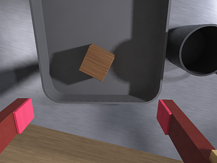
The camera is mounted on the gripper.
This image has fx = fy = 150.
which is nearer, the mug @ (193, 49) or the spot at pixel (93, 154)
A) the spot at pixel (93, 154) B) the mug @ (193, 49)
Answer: B)
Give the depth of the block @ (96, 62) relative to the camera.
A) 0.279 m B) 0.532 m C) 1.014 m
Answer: A)
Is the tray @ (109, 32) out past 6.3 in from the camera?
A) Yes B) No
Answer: A)
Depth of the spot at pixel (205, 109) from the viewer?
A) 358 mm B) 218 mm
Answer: A)
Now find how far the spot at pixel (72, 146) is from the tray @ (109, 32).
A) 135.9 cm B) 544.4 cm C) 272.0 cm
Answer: A)
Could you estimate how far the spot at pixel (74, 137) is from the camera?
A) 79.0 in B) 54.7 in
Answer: B)
